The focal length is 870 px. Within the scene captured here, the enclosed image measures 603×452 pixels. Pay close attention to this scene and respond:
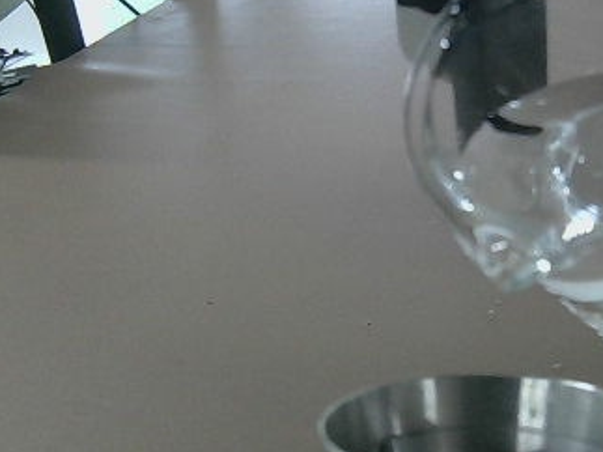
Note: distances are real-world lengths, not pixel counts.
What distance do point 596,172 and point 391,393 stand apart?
4.5cm

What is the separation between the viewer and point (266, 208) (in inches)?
23.62

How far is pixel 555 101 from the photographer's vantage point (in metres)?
0.13

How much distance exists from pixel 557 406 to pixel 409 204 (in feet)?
1.51

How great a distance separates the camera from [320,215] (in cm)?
57.9

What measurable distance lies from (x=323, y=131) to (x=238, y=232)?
0.17m

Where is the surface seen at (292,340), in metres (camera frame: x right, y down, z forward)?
(-0.005, 0.060, 0.455)

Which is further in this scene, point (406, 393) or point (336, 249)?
point (336, 249)

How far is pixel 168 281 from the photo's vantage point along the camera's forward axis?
527 mm

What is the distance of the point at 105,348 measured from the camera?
0.47 metres

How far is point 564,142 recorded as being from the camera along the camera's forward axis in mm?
129

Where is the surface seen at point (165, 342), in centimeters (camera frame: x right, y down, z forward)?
(-7.1, 6.2, 46.8)

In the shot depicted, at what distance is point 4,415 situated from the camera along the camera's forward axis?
1.410ft

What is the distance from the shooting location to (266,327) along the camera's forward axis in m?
0.47

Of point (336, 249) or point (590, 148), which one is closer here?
point (590, 148)

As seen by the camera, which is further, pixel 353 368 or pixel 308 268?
pixel 308 268

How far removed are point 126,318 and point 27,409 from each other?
3.18 inches

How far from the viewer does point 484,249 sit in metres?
0.16

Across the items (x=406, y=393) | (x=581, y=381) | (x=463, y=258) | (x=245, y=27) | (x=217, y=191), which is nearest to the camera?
(x=406, y=393)

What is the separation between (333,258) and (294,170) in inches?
5.47

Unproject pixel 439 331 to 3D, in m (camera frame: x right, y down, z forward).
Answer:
(0.071, 0.055, 0.445)

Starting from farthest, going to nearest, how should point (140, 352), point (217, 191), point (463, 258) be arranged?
point (217, 191), point (463, 258), point (140, 352)

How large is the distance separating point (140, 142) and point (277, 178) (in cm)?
14.6
